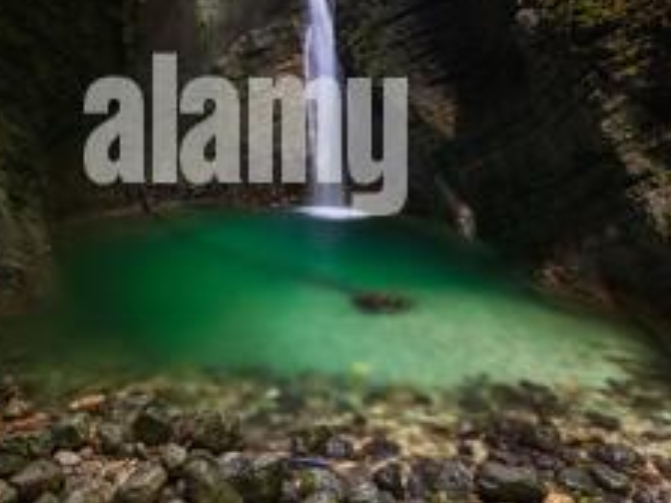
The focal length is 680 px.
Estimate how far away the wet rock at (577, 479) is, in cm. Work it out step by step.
Edge pixels: (555, 476), (594, 485)
Real span ≈ 35.2 cm
Span in pixels = √((594 − 555)² + (485 − 476)²) = 40 px
Distance from the camera = focal length × real span / span in pixels = 680 × 35.2 / 40 = 598.4 cm
